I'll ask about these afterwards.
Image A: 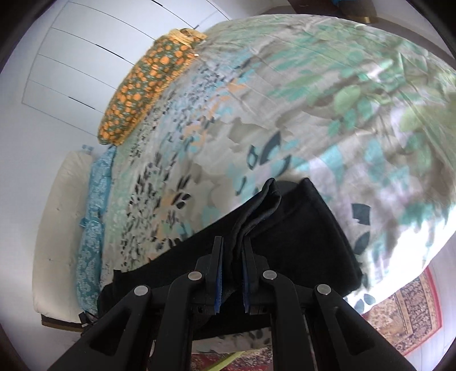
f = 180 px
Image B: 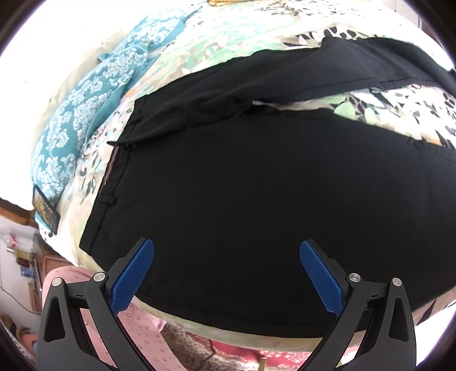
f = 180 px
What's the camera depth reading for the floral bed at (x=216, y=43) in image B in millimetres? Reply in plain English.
Around 351 mm.
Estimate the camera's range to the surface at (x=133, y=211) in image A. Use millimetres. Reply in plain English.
Roughly 600 mm.
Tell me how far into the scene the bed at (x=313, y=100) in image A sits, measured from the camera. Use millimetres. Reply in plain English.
Looks like 215 mm.
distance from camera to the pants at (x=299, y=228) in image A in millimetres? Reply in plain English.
Somewhere near 170 mm.
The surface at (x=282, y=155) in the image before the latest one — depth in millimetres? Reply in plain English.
The depth is 228 mm.
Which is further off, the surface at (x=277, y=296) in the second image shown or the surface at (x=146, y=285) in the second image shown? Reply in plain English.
The surface at (x=146, y=285) in the second image shown, it's more distant.
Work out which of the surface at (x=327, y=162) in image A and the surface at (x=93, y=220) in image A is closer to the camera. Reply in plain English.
The surface at (x=327, y=162) in image A is closer.
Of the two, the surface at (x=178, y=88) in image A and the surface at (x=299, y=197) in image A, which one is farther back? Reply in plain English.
The surface at (x=178, y=88) in image A.
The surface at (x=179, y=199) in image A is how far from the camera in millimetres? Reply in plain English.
I'd say 374 mm.
